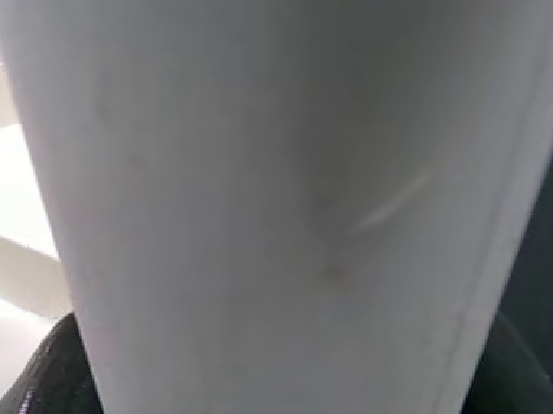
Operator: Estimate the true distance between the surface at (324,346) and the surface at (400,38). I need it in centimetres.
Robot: 2.6 cm
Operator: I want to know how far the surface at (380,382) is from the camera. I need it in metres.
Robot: 0.052 m
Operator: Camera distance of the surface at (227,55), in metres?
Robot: 0.044 m
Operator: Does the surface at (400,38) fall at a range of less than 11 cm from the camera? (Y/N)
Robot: Y
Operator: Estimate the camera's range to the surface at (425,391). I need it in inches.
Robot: 2.1 in
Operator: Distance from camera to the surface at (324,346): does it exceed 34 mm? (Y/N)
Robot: Y
